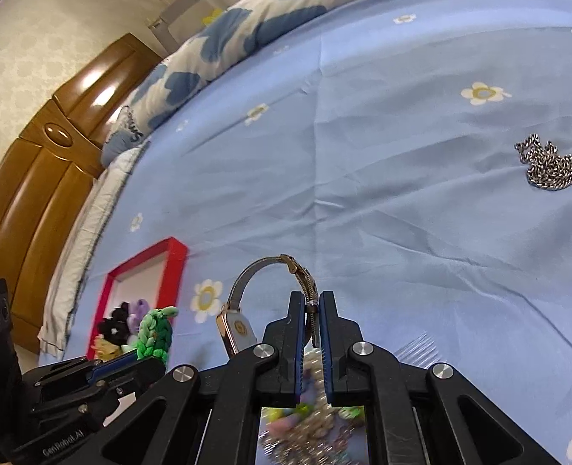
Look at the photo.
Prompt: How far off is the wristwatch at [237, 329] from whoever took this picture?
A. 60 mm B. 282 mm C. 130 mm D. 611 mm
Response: C. 130 mm

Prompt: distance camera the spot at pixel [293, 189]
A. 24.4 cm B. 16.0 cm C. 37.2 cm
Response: A. 24.4 cm

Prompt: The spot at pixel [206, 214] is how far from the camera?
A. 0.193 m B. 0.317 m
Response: B. 0.317 m

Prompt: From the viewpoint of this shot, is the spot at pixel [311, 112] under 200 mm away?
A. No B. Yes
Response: A. No

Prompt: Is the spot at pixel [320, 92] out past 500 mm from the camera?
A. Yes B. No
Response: B. No

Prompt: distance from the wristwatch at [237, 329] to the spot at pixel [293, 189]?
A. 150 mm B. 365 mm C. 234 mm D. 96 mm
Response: A. 150 mm

